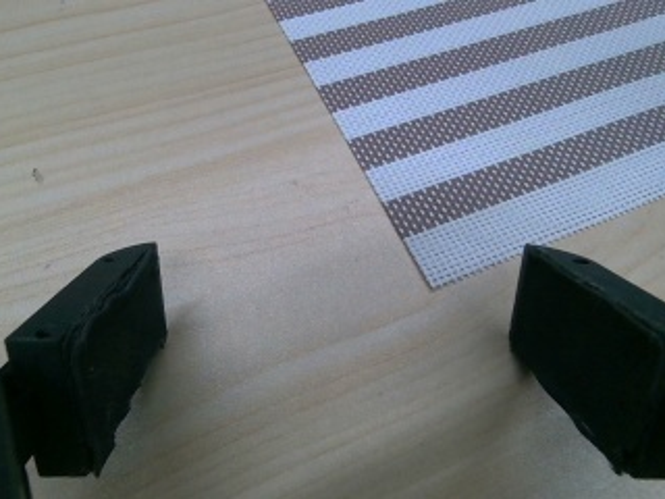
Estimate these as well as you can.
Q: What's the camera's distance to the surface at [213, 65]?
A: 14.1 centimetres
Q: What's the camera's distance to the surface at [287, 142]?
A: 12.8 centimetres
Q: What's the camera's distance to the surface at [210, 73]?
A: 14.0 centimetres
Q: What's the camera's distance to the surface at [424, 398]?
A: 9.8 centimetres
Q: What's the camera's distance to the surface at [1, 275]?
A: 10.4 centimetres
